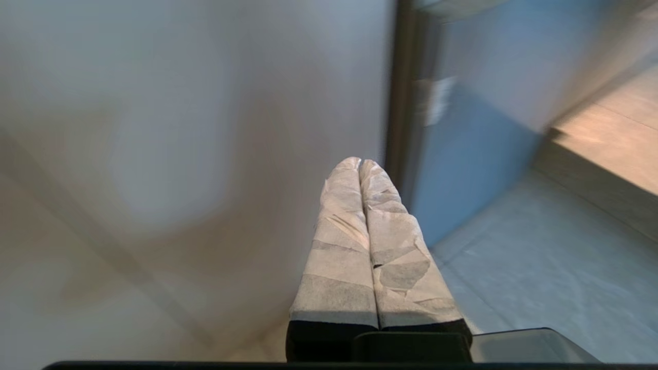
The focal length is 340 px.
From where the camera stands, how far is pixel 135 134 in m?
0.423

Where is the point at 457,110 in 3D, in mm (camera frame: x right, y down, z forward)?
(264, -151, 676)

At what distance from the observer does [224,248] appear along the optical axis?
65.9cm

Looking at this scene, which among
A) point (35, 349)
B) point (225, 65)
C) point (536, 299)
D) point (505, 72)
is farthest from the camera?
point (536, 299)

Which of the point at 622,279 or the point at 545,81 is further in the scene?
the point at 622,279

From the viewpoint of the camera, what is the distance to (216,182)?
0.546m

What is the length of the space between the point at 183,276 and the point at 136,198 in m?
0.223

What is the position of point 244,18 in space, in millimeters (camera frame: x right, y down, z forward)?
(-98, -203, 413)

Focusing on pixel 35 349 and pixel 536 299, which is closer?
pixel 35 349

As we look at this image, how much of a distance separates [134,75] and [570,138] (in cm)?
163.4

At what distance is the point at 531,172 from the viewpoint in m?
1.329

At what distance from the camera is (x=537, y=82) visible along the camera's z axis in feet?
2.692

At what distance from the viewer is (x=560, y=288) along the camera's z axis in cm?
103.8

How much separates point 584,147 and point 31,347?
180.4 cm

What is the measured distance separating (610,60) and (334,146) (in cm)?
130.3

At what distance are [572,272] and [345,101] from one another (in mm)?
984

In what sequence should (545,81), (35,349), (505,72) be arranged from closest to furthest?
1. (35,349)
2. (505,72)
3. (545,81)

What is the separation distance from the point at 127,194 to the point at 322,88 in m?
0.329

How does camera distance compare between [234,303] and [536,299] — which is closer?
[234,303]

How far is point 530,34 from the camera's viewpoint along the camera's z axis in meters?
0.664

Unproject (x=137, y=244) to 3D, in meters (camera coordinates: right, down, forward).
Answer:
(-0.295, 0.093, 0.532)

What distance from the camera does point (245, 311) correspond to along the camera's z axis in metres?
0.865

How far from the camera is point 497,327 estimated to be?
0.979 m
